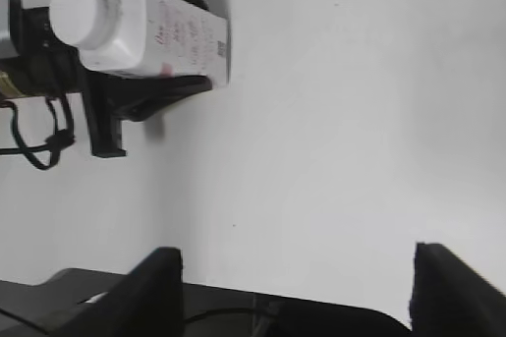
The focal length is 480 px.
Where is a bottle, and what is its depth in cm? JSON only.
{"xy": [144, 31], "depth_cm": 30.4}
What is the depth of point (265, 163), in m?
0.38
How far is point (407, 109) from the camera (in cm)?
33.6
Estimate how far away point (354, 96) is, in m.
0.35
